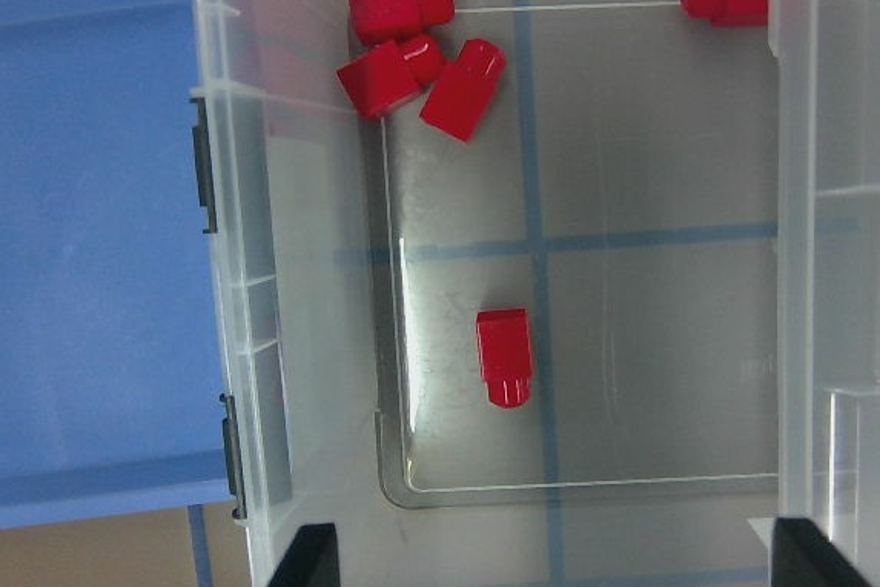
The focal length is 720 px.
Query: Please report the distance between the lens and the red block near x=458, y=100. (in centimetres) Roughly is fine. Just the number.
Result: 41
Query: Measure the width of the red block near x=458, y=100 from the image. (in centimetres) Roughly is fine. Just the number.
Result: 3
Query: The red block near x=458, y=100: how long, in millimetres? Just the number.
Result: 54
